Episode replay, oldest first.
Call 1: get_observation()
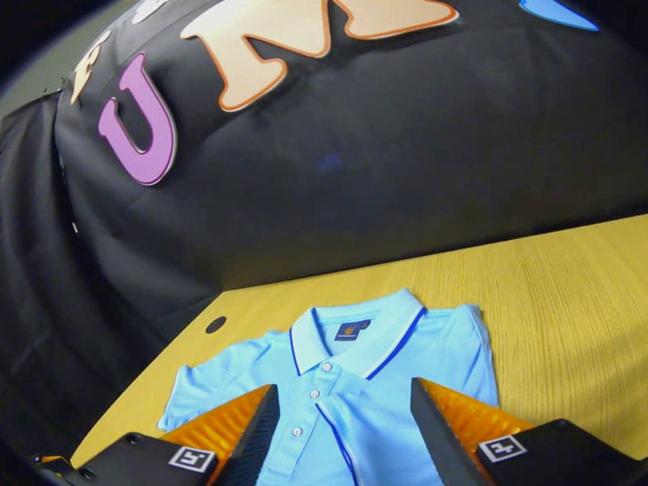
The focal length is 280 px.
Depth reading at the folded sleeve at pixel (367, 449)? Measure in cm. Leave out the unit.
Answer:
14.1
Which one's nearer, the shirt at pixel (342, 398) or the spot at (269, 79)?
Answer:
shirt at pixel (342, 398)
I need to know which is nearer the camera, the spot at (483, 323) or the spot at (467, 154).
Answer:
spot at (483, 323)
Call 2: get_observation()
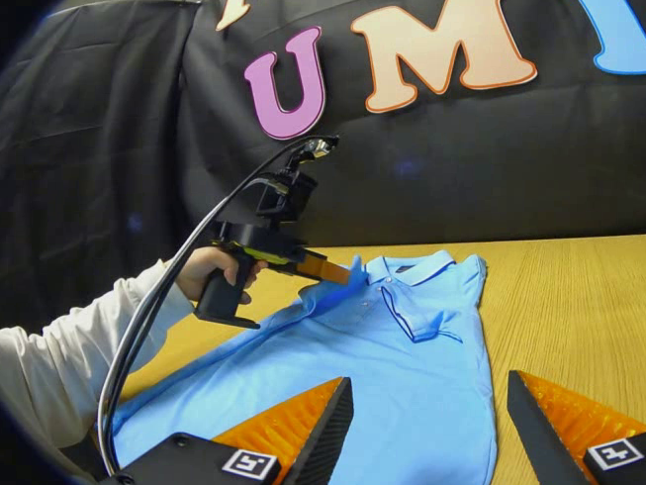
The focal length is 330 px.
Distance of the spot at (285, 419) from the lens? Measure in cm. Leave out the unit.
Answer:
10.8
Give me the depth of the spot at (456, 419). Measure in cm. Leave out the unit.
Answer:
20.3
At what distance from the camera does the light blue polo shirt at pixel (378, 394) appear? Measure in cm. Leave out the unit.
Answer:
26.8
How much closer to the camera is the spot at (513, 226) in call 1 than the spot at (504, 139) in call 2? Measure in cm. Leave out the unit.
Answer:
19.1
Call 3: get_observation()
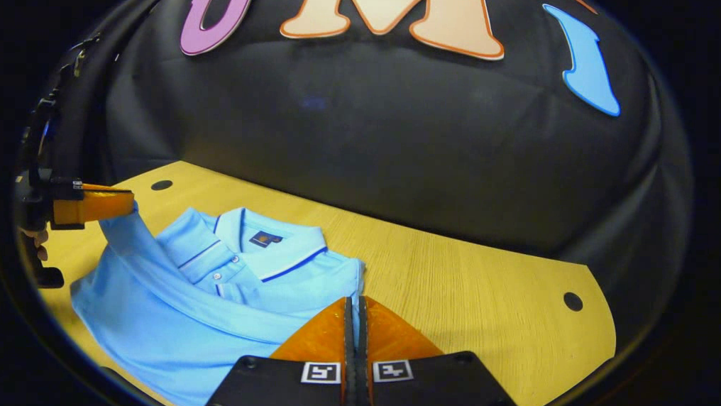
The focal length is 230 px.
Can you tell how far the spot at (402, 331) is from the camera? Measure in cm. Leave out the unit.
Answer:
9.9
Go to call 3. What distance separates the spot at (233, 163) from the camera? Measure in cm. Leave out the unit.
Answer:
42.9
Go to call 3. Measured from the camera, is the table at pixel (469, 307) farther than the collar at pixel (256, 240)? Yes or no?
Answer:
no
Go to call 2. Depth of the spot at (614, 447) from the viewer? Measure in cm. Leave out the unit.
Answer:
4.0
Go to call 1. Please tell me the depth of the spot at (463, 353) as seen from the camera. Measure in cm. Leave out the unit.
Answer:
18.4
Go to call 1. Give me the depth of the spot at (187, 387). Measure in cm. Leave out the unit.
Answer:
30.9
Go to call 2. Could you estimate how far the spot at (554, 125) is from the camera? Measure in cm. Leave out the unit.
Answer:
41.4
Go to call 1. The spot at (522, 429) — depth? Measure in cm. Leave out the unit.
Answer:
5.7
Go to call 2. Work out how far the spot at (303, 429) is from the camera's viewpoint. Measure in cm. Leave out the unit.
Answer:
9.9
